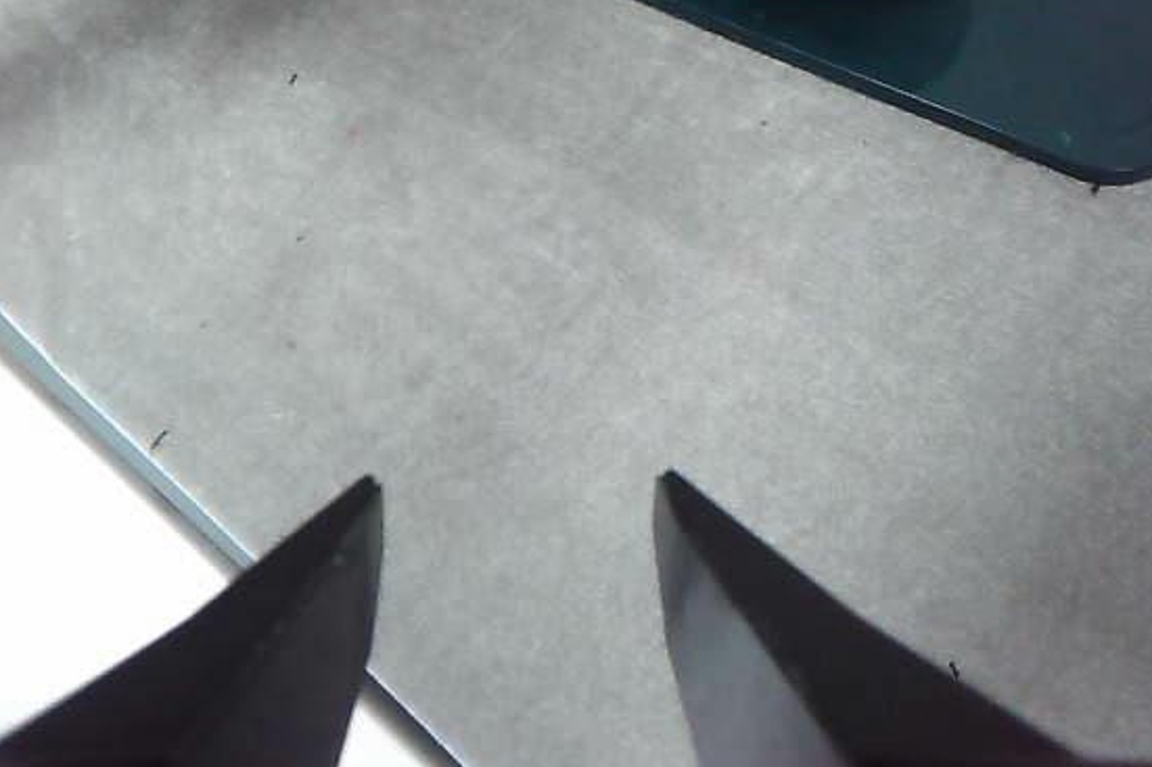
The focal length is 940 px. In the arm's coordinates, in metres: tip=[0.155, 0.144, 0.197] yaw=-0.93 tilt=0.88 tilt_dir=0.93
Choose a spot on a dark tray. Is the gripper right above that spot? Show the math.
Dark tray: pixel (1015, 30)
Spot straight below the gripper: (713, 639)
Offset right in the picture ≈ 0.116 m
Offset up in the picture ≈ 0.186 m
Picture right, in the arm's axes = (cos(yaw), sin(yaw)) = (cos(-0.93), sin(-0.93)) = (0.598, -0.802)
Picture up, in the arm's axes = (-sin(yaw), cos(yaw)) = (0.802, 0.598)
Move = offset right * picture right + offset up * picture up = 0.116 * (0.598, -0.802) + 0.186 * (0.802, 0.598) = (0.219, 0.018) m
Goal = tip + move = (0.155, 0.144) + (0.219, 0.018) = (0.374, 0.162) m
Distance to move = sqrt(0.219^2 + 0.018^2) = 0.220 m
Lined up (within 0.02 m)? 0.220 >= 0.02, so no
